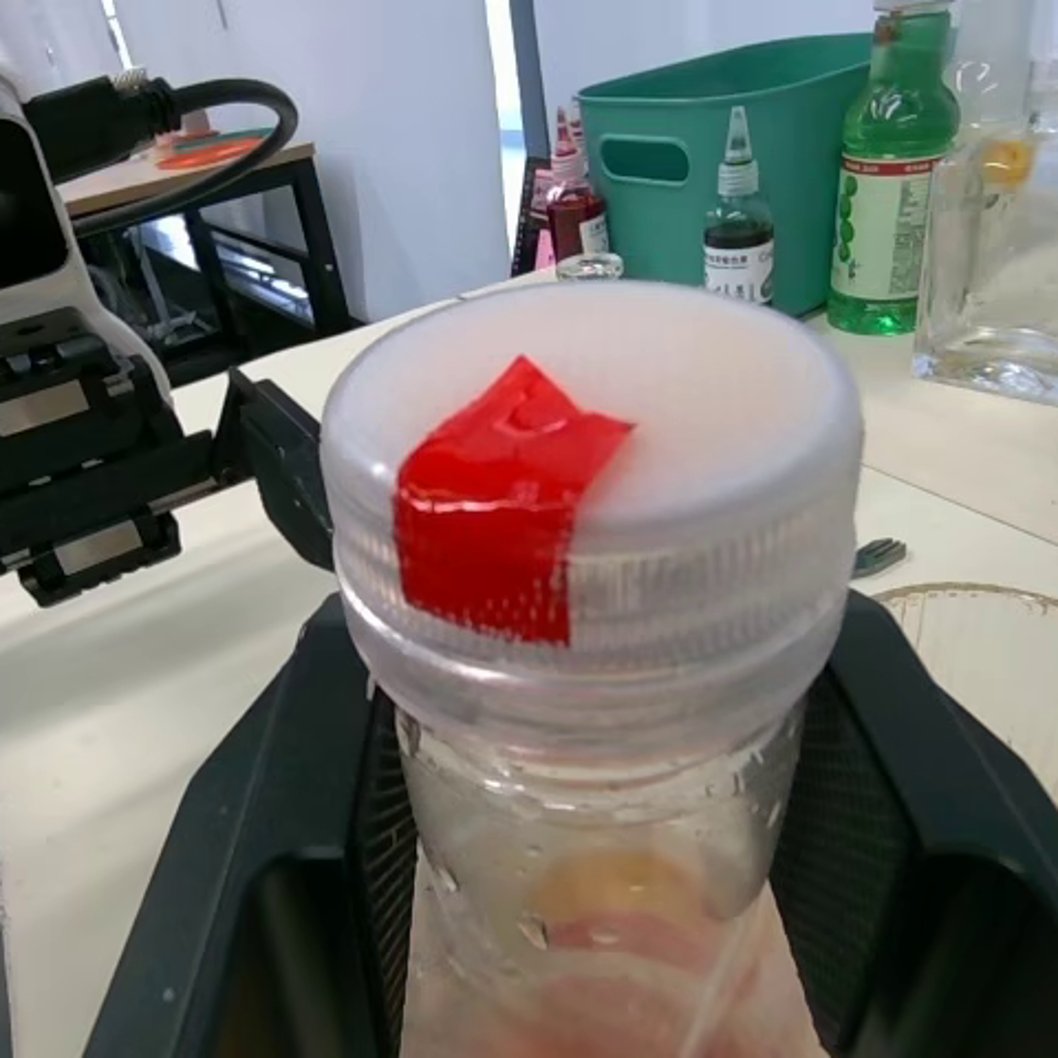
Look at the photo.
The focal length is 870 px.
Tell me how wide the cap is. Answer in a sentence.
The real width of the cap is roughly 3.6 centimeters.
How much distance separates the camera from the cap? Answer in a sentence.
In camera coordinates, the cap has a depth of 5.5 centimeters.
